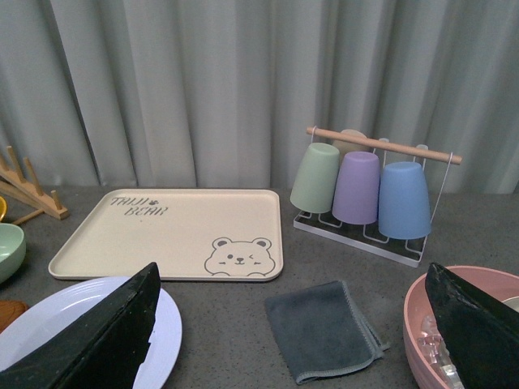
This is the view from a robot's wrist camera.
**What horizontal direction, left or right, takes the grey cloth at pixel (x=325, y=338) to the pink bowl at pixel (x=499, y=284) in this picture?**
Right.

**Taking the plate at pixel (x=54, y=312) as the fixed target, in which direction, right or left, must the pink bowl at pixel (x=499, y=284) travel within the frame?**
Left.

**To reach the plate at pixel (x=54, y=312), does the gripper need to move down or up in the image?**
Down.

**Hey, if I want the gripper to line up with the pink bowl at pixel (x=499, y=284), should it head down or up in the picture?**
Down.

